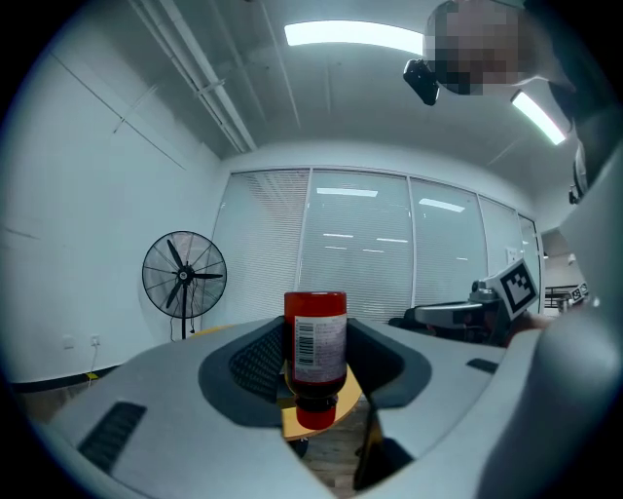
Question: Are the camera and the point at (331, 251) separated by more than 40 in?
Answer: yes

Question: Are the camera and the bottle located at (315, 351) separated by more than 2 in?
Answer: yes

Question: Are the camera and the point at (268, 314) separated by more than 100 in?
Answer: no

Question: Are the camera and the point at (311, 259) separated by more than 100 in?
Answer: no

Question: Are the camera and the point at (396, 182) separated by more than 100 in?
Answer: no

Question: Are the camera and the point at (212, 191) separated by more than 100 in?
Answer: no

